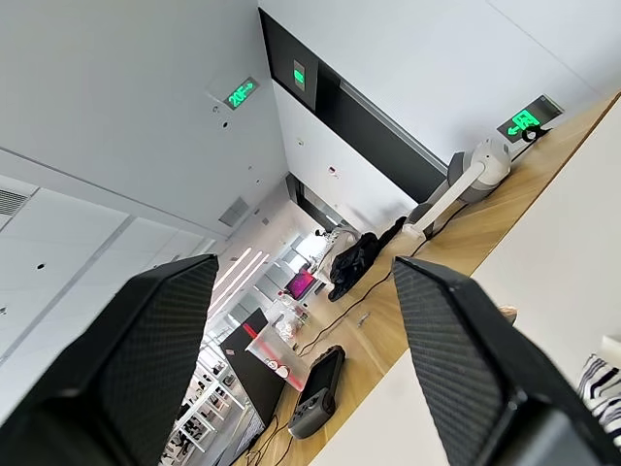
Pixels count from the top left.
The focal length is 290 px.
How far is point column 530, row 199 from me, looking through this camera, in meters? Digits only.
0.47
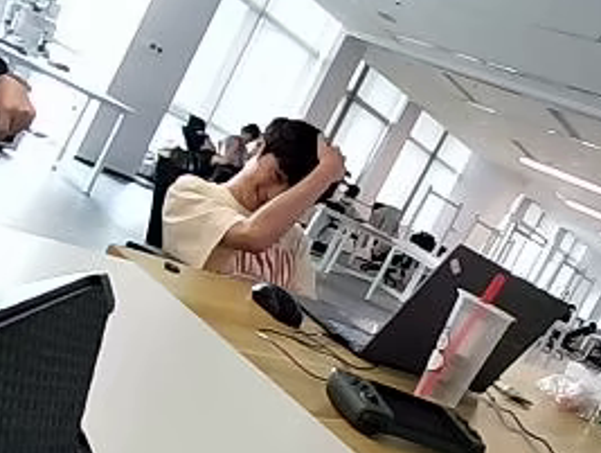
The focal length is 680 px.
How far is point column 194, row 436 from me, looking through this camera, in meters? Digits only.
0.52
